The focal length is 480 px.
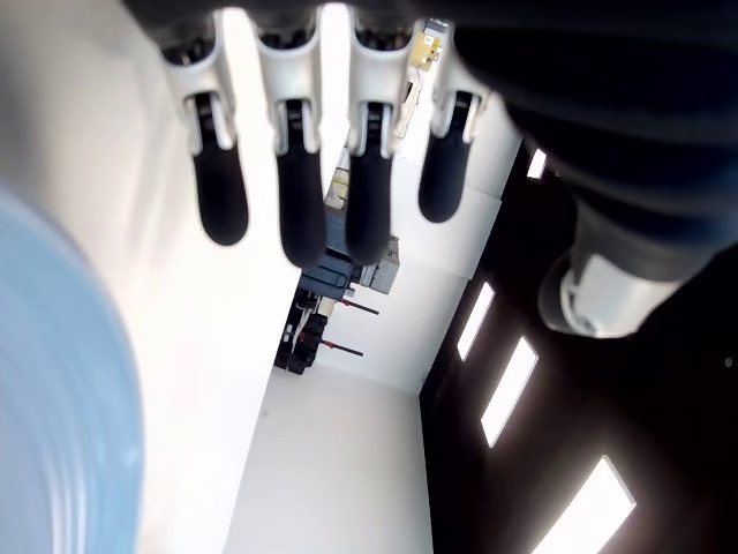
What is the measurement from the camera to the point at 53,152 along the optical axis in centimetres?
7.5

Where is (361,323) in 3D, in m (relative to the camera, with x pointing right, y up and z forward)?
(-0.054, -0.339, 4.390)

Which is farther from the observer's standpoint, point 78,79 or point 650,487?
point 650,487

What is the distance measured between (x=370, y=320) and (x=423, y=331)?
510 mm

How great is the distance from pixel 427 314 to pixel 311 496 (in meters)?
2.04

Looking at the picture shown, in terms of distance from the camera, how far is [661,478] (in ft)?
6.18

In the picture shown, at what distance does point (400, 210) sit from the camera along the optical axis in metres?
4.11

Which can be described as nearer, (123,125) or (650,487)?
(123,125)

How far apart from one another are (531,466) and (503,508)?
14.06 inches

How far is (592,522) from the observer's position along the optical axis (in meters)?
1.88

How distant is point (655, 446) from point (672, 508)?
38.2 centimetres

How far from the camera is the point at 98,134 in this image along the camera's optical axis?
87 mm

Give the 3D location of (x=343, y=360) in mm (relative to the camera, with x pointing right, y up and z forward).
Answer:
(-230, -699, 4524)

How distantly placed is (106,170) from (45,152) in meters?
0.03

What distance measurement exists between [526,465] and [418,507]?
0.94 metres

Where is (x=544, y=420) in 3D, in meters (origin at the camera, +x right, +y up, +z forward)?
(1.147, -0.869, 2.873)

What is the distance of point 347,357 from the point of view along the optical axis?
14.803 ft

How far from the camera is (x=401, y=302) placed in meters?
4.34

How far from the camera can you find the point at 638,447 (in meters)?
2.11

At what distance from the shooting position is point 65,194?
0.275 ft
